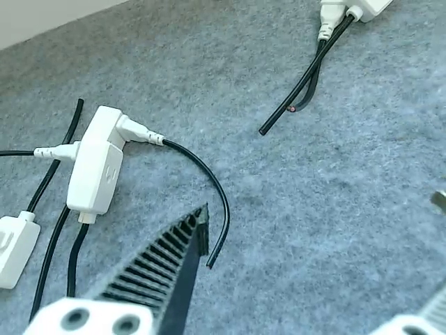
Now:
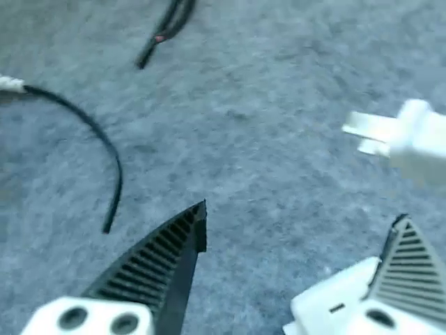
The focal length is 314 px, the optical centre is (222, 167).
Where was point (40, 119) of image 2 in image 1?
[170, 166]
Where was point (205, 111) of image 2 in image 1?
[311, 176]
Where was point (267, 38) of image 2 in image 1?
[374, 122]
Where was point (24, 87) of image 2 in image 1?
[163, 141]
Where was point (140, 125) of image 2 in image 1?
[250, 180]
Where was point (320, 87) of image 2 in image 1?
[427, 168]
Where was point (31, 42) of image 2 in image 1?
[174, 110]
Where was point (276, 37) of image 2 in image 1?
[383, 122]
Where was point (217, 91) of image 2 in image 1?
[324, 161]
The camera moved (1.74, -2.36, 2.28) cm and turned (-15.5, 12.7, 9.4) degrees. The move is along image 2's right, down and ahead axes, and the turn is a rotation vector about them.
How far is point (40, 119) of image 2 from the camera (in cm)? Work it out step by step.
Match in image 1: (170, 166)
Lens distortion: small
Without the rotation = (170, 166) rotated by (15.5, -12.7, -9.4) degrees = (84, 92)
Shift in x = 84 - 40 = 44 px
Pixels from centre = 84 - 222 = -138 px
Depth = (focal length * move right - pixels from centre * move ahead) / shift = (314 * 1.74 - (-138) * 2.28) / 44 = (546.36 - (-314.64)) / 44 = 861 / 44 = 19.6 cm
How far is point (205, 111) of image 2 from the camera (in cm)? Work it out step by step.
Match in image 1: (311, 176)
Lens distortion: small
Without the rotation = (311, 176) rotated by (15.5, -12.7, -9.4) degrees = (234, 82)
Shift in x = 234 - 205 = 29 px
Pixels from centre = 234 - 222 = 12 px
Depth = (focal length * move right - pixels from centre * move ahead) / shift = (314 * 1.74 - 12 * 2.28) / 29 = (546.36 - 27.36) / 29 = 519 / 29 = 17.9 cm
